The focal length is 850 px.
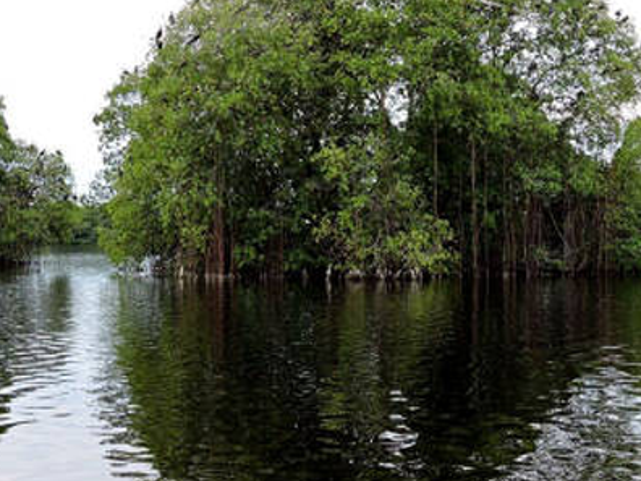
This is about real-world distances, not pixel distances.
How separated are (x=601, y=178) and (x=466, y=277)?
41.8 feet

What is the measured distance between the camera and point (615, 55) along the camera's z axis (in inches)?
2208

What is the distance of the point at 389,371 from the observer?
19.8 metres

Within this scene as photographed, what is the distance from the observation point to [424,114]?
54770mm

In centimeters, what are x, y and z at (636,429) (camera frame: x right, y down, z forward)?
(534, 320, 1398)

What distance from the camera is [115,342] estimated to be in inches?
1009

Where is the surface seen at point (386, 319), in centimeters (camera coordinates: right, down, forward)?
(239, 288, 3074)

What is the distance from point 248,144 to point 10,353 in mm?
31662

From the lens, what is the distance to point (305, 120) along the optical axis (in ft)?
185

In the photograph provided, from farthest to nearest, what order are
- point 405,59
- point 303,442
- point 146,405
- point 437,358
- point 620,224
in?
point 620,224, point 405,59, point 437,358, point 146,405, point 303,442

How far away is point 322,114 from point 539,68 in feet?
50.5

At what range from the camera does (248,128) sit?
5313 centimetres

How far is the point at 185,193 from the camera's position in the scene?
5307 cm

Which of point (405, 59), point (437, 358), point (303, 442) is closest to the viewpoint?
point (303, 442)

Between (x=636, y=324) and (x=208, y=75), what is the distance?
105 ft

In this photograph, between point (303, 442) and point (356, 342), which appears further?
point (356, 342)

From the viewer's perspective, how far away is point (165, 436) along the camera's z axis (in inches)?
559

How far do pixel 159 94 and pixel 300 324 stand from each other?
2704 cm

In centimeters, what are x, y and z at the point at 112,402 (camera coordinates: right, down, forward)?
(-405, 316, 1698)

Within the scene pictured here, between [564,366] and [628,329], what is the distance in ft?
26.6

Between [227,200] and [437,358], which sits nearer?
[437,358]

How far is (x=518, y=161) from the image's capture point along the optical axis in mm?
56905

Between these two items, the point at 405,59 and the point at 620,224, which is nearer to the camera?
the point at 405,59
